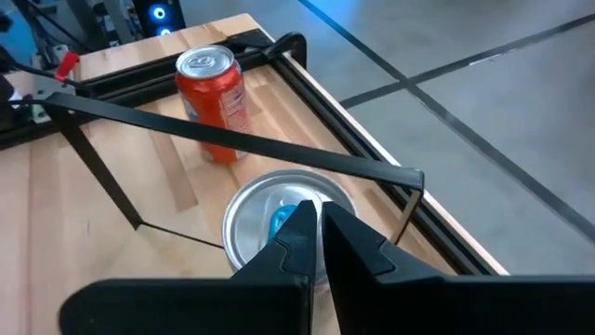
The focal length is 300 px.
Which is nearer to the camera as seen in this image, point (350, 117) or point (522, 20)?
point (350, 117)

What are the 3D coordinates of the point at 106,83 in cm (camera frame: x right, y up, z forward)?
(-27.5, 12.2, 44.3)

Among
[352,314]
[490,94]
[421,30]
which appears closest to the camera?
[352,314]

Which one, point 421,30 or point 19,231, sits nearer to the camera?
point 19,231

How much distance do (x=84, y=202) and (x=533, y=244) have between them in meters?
1.461

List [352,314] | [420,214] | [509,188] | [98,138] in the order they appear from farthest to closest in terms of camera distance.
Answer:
[509,188], [98,138], [420,214], [352,314]

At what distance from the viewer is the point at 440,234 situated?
288 millimetres

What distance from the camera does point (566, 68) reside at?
6.230 feet

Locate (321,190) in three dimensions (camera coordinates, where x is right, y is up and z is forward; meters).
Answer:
(0.011, -0.010, 0.130)

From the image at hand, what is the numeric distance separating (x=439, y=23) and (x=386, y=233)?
8.313 feet

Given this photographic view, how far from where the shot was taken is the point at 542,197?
1.312 metres

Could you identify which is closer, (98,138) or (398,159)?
(98,138)

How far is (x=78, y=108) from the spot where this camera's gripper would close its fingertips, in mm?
144

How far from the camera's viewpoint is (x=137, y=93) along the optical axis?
0.431 metres

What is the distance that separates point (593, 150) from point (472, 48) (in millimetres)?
976

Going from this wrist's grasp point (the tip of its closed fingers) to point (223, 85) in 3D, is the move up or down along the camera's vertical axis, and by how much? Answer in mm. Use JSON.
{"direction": "up", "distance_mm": 95}

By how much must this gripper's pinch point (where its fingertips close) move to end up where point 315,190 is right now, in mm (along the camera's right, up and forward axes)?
(-1, 9, 21)

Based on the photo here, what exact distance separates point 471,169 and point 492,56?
107.0cm

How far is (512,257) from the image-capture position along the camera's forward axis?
1.144 metres

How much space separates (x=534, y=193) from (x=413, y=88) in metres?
0.835

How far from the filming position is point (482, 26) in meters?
2.271

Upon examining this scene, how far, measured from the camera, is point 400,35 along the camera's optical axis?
2.221 metres

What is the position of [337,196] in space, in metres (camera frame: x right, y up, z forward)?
(0.018, -0.012, 0.127)

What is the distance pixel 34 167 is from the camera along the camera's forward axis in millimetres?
368

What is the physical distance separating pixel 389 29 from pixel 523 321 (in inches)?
101.58

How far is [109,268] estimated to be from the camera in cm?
28.7

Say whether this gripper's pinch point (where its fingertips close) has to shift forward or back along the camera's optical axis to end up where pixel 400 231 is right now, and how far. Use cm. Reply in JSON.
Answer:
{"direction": "forward", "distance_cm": 4.2}
